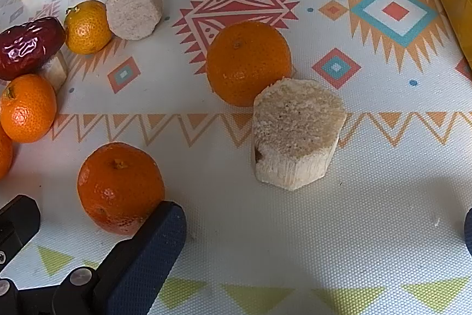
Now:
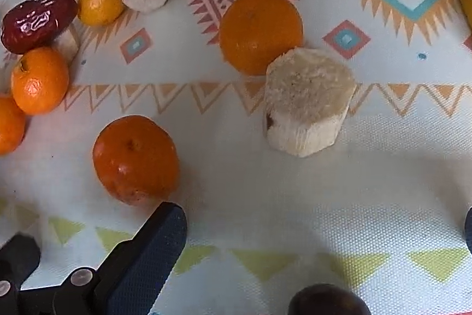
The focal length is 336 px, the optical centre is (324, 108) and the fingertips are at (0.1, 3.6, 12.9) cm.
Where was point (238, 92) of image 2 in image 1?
[226, 123]
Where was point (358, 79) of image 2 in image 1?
[348, 108]
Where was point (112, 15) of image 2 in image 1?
[99, 43]
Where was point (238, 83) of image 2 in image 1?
[226, 114]
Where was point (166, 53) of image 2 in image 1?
[154, 82]
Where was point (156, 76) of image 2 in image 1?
[144, 106]
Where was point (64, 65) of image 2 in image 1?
[52, 93]
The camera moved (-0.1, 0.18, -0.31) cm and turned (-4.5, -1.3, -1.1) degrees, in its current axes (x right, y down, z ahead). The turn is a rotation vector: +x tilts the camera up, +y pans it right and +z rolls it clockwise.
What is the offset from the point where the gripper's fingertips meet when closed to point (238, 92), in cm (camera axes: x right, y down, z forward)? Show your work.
Match in image 1: (226, 123)
Lens distortion: small
With the camera's turn undone = (226, 123) rotated by (4.5, 1.3, 1.1) degrees = (234, 95)
Parallax in x = 234 − 238 = -4 px, too small to triangulate
Depth by eye ≈ 14.4 cm
Right of the camera = (x − centre x) × depth / focal length = (238 − 324) × 14.4 / 336 = -3.7 cm
Down from the camera = (y − centre y) × depth / focal length = (92 − 108) × 14.4 / 336 = -0.7 cm
From the fingertips = (right, down, depth) − fingertips = (-3.7, -0.7, 14.4) − (0.1, 3.6, 12.9) = (-3.8, -4.3, 1.5) cm
If I closed now, would that point be between the fingertips? no
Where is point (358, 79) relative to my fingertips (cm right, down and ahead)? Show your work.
Match in image 1: (348, 108)
Lens distortion: small
With the camera's turn undone = (348, 108) rotated by (4.5, 1.3, 1.1) degrees = (356, 82)
Parallax in y = 82 − 79 = 3 px, too small to triangulate
Depth by eye ≈ 14.7 cm
Right of the camera = (x − centre x) × depth / focal length = (358 − 324) × 14.7 / 336 = 1.5 cm
Down from the camera = (y − centre y) × depth / focal length = (79 − 108) × 14.7 / 336 = -1.3 cm
From the fingertips = (right, down, depth) − fingertips = (1.5, -1.3, 14.7) − (0.1, 3.6, 12.9) = (1.4, -4.9, 1.8) cm
If I closed now, would that point be between the fingertips? no
